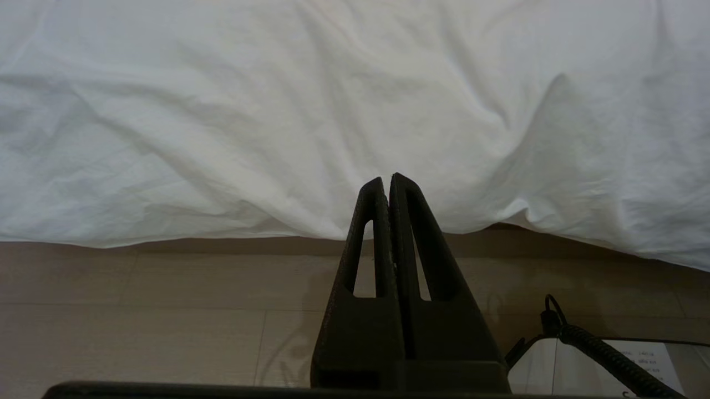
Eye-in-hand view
What's the 3D distance the floor near column 166, row 310 to point column 575, row 143 (cm)? A rough figure will do. Leave out the unit.
82

From the camera's point of view, which is nearer: point column 400, row 65 or point column 216, row 271?
point column 400, row 65

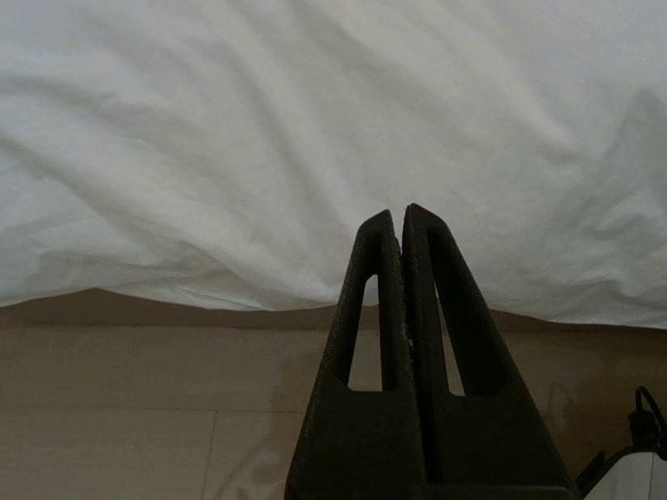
What's the 3D distance the pale floor near column 25, row 409 to point column 537, row 161 (cm)? A rough figure will do. Leave out the unit.
80

From the camera's point of view, which is nearer: the pale floor near column 25, row 409 or point column 340, row 96?
point column 340, row 96

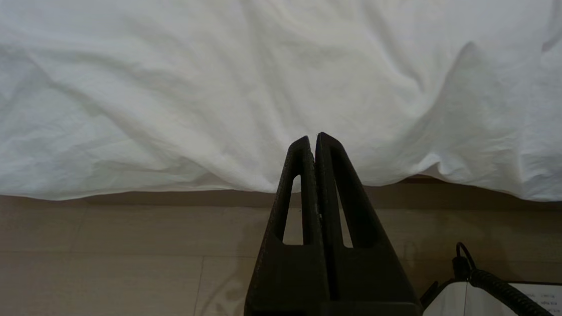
What's the 3D distance point column 40, row 235 to the pale wood-look floor near column 88, row 256 (cm)? A rough figure will do. Leave out the unit.
15

From the camera's point of view, which is nearer: the pale wood-look floor near column 88, row 256 or point column 261, row 151?
point column 261, row 151

